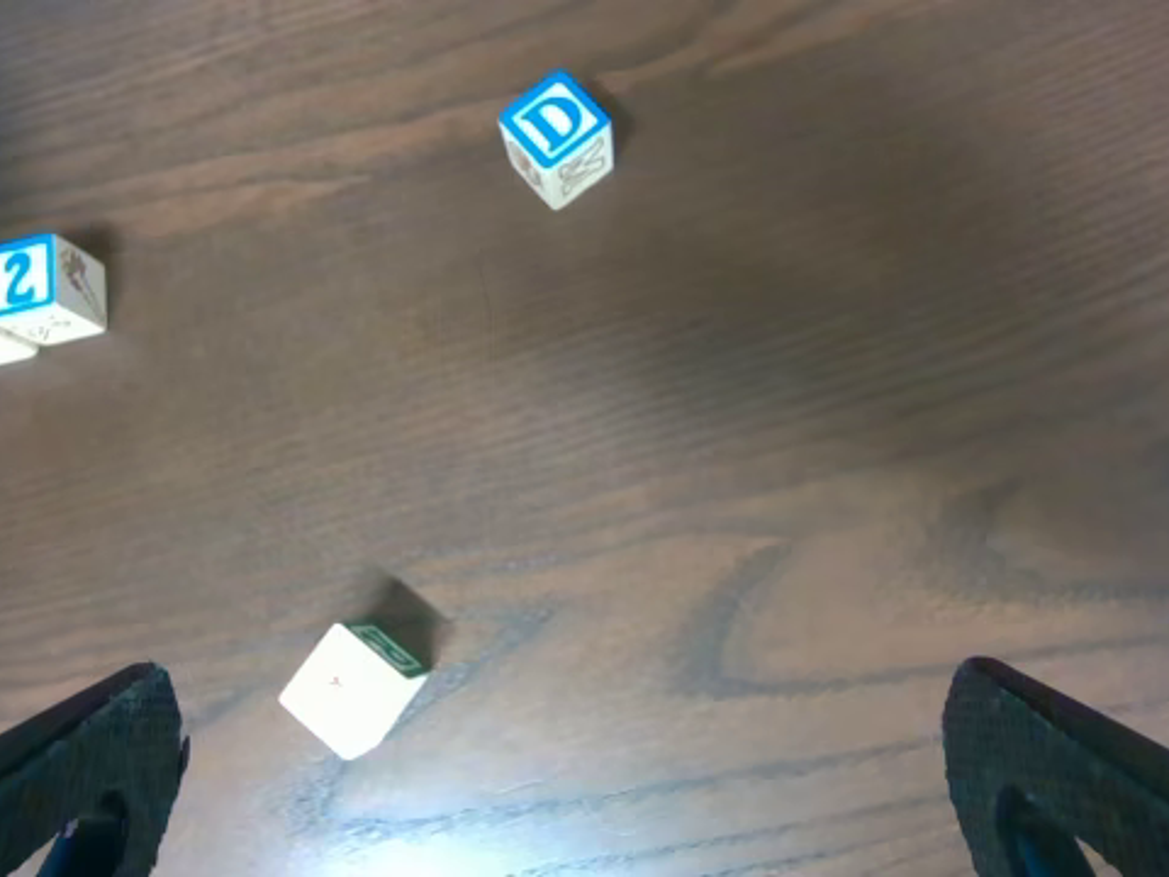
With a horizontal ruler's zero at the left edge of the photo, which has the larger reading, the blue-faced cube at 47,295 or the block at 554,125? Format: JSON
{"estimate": "the block"}
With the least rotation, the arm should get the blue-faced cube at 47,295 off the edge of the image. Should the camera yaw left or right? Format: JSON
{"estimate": "right"}
